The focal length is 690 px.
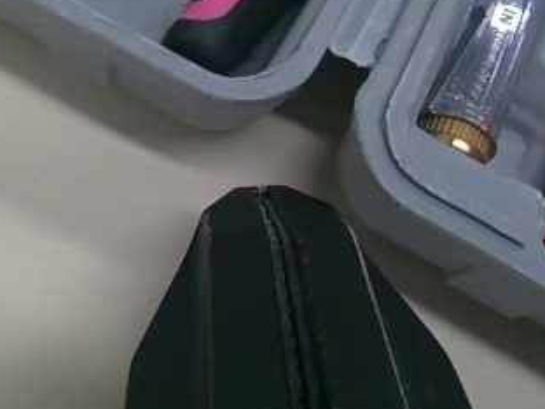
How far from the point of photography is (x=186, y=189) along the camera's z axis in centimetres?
11.2

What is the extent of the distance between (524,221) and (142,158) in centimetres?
5.9

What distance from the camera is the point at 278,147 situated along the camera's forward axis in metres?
0.117

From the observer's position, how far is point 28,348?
0.327ft

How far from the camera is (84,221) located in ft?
0.350

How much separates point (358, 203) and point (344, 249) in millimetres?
31

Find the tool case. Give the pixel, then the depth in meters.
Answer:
(165, 88), 0.100 meters

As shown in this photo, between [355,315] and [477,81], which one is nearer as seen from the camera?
[355,315]

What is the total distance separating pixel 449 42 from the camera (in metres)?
0.111

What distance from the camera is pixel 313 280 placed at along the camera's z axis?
69 mm

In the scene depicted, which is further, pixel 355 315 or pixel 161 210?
pixel 161 210

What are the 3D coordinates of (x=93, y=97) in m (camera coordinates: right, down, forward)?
(-0.030, -0.018, 0.113)

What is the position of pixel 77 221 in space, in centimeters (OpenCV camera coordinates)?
(-3.1, 0.2, 10.6)

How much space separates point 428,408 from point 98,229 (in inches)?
2.45

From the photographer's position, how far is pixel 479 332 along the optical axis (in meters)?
0.118

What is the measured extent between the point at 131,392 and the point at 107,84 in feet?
0.196

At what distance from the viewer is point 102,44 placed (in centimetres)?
9.7
